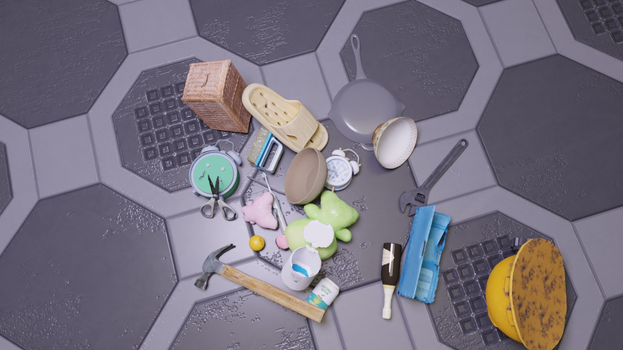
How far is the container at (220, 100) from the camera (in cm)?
115.1
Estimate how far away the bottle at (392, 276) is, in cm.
111.6
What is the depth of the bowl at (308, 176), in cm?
114.1
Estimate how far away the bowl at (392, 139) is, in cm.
117.7
